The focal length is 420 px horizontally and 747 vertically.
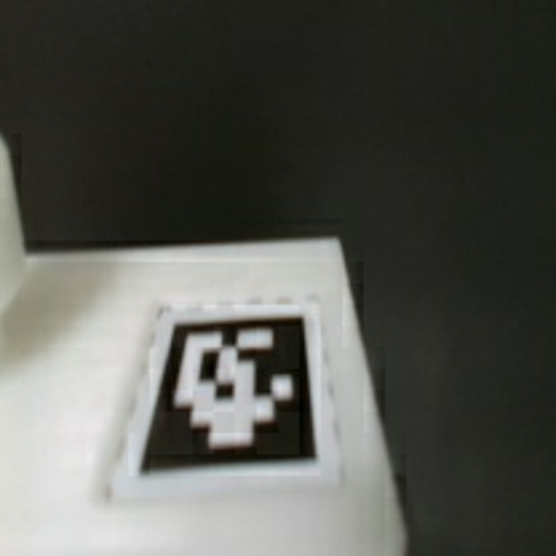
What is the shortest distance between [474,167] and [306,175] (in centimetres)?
5.2

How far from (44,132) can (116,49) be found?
2.7cm

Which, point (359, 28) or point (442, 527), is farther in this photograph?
point (442, 527)

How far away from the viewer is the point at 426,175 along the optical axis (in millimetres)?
131

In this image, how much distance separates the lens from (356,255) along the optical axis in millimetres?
136

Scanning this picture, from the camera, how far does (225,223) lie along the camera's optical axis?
0.134 m

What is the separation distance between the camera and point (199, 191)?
131 millimetres

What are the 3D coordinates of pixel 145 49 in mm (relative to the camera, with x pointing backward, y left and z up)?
(-122, 38, 37)

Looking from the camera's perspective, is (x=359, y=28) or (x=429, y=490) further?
(x=429, y=490)

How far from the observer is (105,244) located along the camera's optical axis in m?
0.134

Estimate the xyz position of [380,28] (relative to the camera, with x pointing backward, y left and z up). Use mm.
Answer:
(-121, -30, 40)

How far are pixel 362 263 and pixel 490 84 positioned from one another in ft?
0.156

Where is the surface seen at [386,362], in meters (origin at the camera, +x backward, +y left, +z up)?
(-0.144, -0.037, -0.016)

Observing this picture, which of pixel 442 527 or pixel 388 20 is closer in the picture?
pixel 388 20

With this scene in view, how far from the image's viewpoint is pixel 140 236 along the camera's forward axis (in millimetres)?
134

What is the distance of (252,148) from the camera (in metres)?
0.128

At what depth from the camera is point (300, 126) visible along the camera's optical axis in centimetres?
12.7

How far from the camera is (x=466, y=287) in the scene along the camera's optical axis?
0.139 metres

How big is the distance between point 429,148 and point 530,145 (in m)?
0.031

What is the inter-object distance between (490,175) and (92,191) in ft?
0.404

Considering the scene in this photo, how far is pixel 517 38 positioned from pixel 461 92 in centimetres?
1.7
